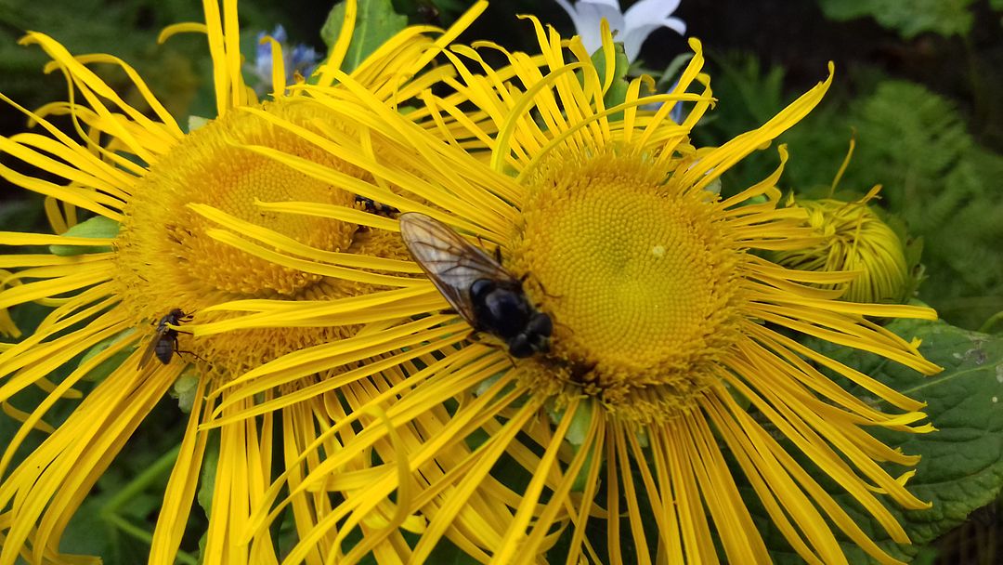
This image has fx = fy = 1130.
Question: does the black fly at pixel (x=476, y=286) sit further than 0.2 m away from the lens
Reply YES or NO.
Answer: NO

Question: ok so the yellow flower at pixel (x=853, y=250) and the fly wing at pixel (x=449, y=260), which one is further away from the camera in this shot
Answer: yellow flower

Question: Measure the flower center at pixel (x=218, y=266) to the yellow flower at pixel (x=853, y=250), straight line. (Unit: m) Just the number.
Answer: 0.064

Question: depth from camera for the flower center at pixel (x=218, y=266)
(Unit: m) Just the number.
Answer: 0.104

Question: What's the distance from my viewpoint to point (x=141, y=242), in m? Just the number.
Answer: 0.110

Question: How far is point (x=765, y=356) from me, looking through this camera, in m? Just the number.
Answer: 0.108

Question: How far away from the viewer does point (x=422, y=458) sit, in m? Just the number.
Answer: 0.098

